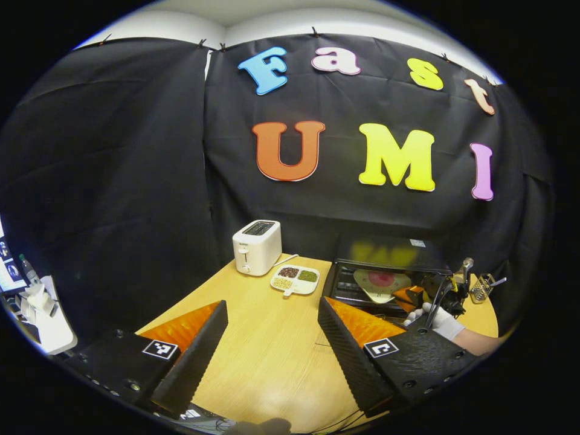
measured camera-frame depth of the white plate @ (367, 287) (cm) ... 48.3
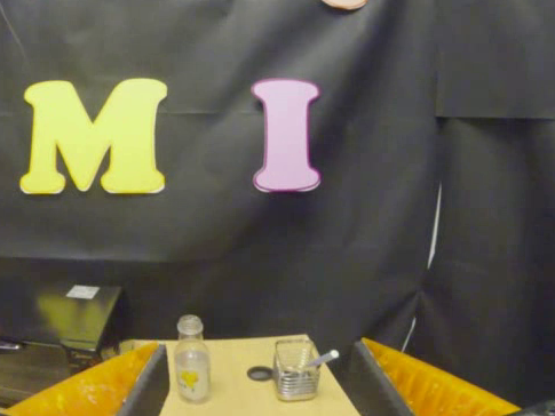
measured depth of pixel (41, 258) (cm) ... 71.5
